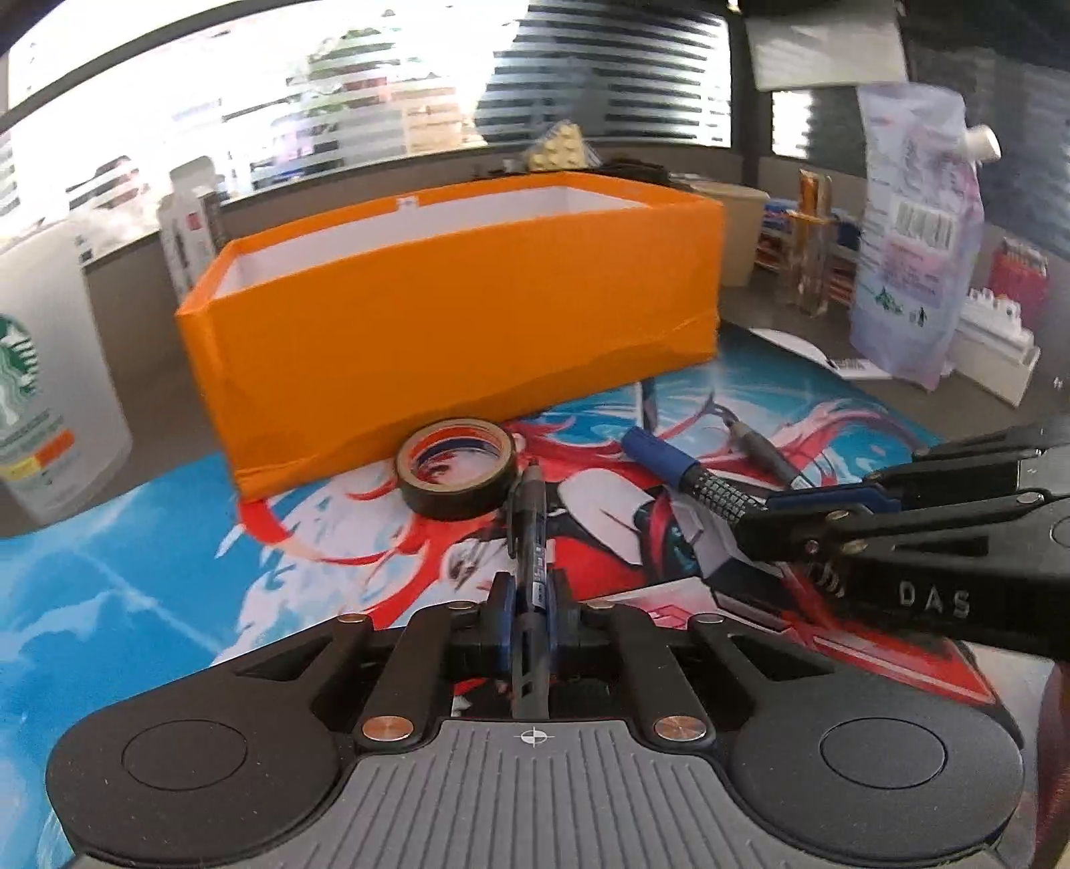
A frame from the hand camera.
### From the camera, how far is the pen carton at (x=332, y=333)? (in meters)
0.198m

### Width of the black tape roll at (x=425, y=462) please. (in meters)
0.053m

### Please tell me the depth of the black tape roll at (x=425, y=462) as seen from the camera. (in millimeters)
238mm

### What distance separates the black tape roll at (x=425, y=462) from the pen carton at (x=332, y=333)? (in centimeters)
7.7cm

